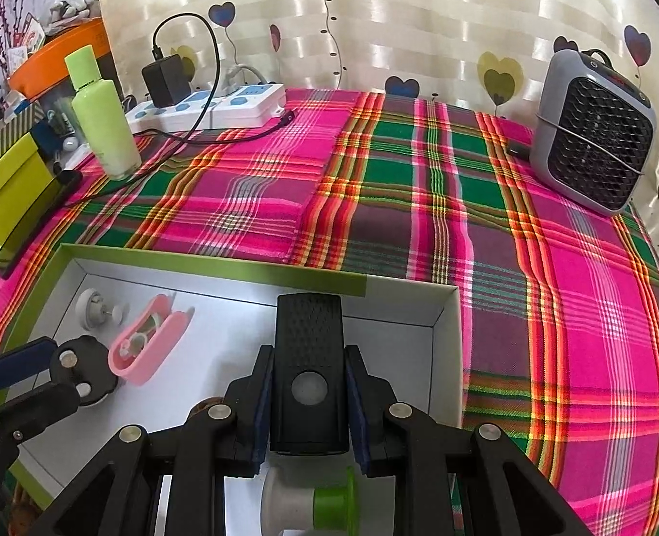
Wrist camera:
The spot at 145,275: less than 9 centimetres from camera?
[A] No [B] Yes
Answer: [A]
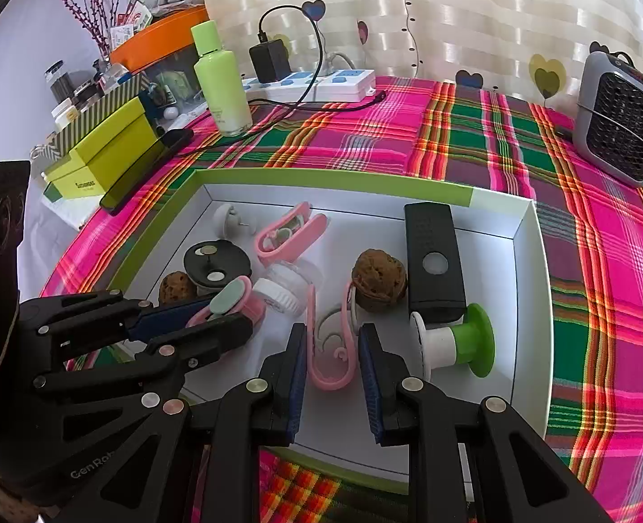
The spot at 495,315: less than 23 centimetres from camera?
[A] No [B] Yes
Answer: [B]
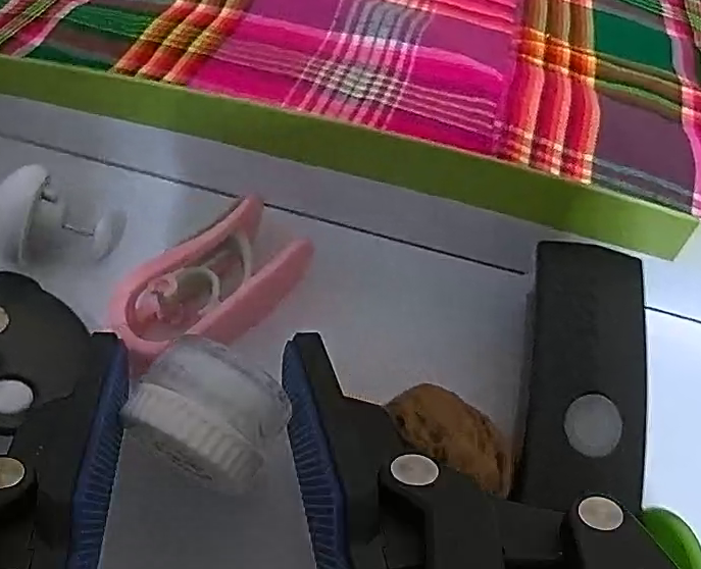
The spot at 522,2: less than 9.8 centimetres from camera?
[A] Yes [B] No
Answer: [B]
